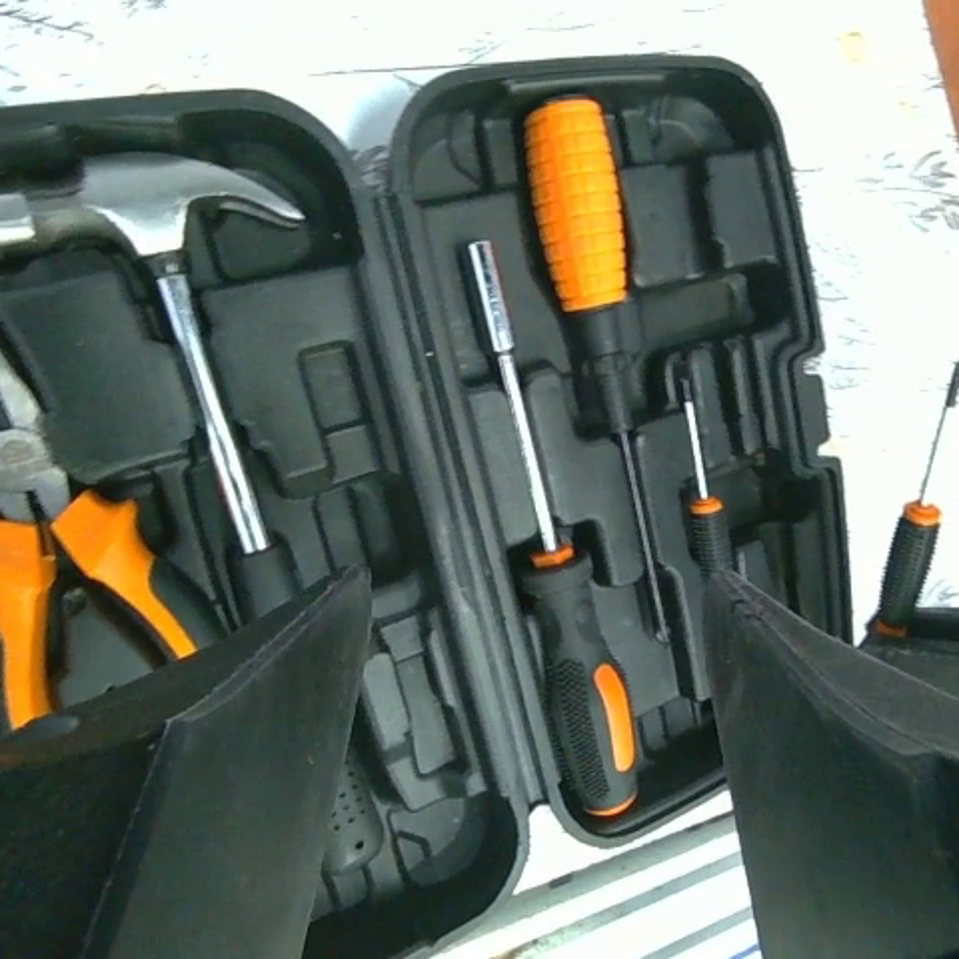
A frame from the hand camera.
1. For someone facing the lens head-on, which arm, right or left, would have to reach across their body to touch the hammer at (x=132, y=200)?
left
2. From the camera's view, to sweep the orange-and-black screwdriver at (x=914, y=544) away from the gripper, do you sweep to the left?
no
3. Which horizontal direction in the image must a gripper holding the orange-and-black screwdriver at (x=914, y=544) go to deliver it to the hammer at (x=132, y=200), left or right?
left
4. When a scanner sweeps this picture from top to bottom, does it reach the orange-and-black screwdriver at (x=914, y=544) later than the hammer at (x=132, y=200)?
yes
